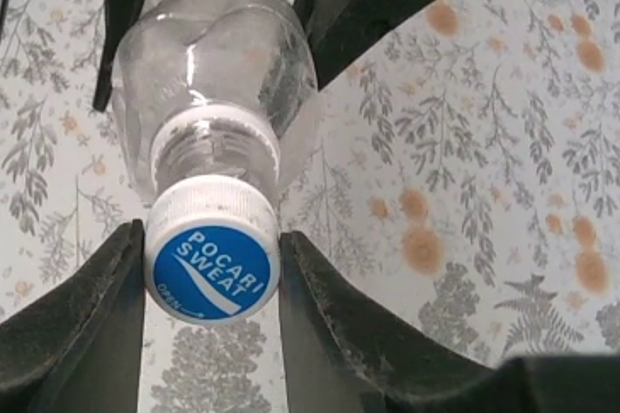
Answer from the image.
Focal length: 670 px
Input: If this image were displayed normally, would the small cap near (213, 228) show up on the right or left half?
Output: Left
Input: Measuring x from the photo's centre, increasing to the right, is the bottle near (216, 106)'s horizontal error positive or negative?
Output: Negative
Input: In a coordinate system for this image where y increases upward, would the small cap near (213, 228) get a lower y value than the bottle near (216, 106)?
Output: Yes
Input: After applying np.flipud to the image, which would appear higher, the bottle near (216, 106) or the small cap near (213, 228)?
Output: The small cap
